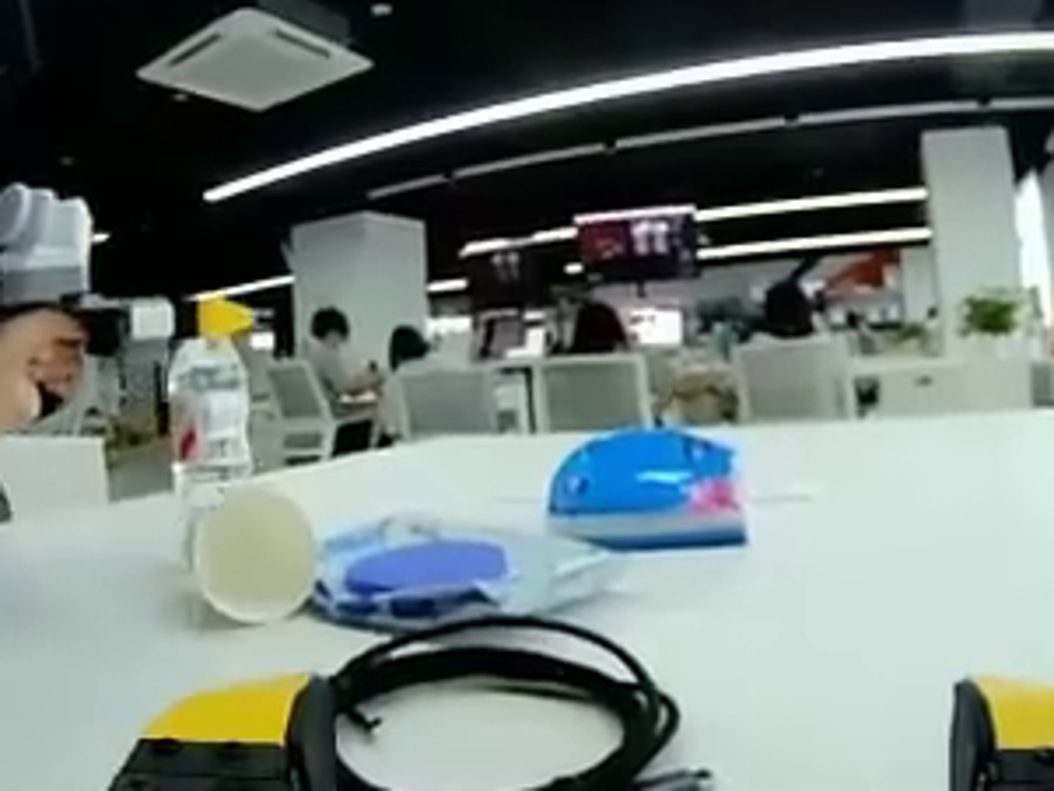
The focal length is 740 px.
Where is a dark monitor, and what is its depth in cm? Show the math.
Pixel: (649, 243)
Endpoints: (577, 250), (696, 240)
Size in the image = sqrt((696 - 577)^2 + (250 - 240)^2) = 119 px
Actual size ≈ 66.7 cm
Depth = focal length * actual size / size in the image = 740 * 66.7 / 119 = 414.8 cm
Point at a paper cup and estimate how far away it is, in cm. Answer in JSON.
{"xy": [253, 547], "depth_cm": 35.9}
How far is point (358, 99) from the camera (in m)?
4.175
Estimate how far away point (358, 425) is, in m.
3.321
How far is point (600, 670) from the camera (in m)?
0.262
